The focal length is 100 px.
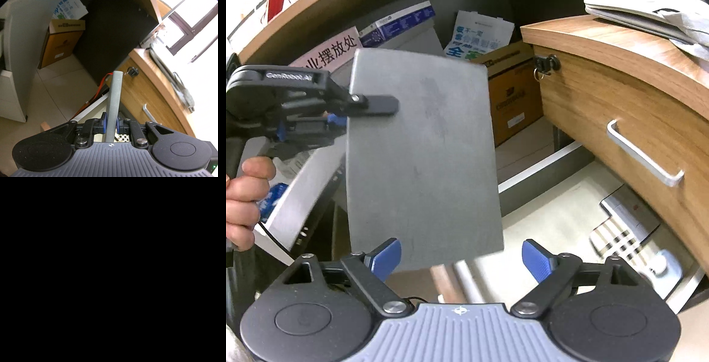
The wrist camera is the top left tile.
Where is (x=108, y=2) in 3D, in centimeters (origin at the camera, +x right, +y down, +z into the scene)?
(-2.2, -65.9, 56.5)

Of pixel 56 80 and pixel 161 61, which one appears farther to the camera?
pixel 56 80

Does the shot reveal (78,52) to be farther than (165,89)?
Yes

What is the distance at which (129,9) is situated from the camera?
533mm

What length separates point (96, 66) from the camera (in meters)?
0.860

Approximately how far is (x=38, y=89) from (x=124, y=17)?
2.484ft

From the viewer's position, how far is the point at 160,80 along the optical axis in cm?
26.3

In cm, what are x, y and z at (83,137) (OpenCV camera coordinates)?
(-2.1, 3.5, 6.8)

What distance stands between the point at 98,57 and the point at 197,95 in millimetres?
845

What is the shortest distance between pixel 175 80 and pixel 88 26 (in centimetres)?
77.4

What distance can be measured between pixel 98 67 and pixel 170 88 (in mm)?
661

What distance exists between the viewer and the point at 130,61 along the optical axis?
28.9cm

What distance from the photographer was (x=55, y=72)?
2.327ft

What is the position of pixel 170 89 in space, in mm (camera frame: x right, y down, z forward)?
(190, -3, 291)

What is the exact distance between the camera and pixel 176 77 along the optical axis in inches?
12.57

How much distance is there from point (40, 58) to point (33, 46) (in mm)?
331

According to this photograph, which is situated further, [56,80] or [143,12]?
[56,80]

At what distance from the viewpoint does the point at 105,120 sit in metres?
0.111

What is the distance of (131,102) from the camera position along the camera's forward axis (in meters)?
0.341

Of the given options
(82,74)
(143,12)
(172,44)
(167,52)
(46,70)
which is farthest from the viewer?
(172,44)

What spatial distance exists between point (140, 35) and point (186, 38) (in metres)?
1.078

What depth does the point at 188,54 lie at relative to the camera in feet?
3.633

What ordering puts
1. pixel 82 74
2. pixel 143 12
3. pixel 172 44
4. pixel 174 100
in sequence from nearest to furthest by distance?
pixel 174 100
pixel 143 12
pixel 82 74
pixel 172 44
